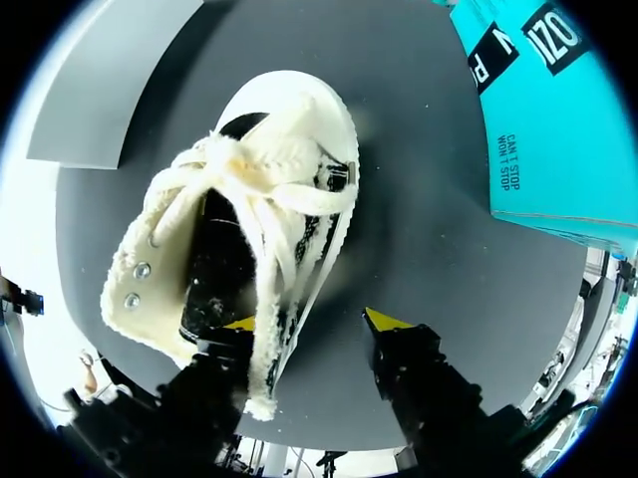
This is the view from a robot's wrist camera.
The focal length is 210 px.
How far is the tongue at 211,256 from where the picture was taken? A rough figure will do. -> 8 cm
So how far away from us is the point at 258,151 in this picture? A rough figure will do. -> 7 cm
Can you tell how far the point at 401,279 is from the camera? A rough figure will do. -> 15 cm
